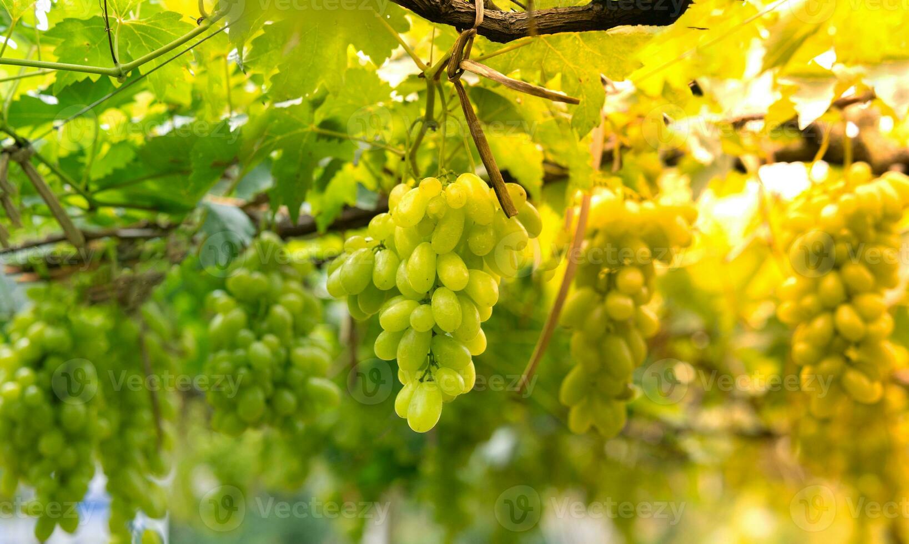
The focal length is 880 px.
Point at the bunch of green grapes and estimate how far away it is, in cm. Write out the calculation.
Position in the image: (433, 282)
Opposite edges: (397, 413), (465, 174)
Size in the image = √((465 − 397)² + (413 − 174)²) = 248 px
Physical size ≈ 18.5 cm
Depth = focal length × physical size ÷ size in the image = 880 × 18.5 ÷ 248 = 65.6 cm
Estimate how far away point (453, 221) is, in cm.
65.0
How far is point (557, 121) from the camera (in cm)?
83.8
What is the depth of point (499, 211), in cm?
67.5
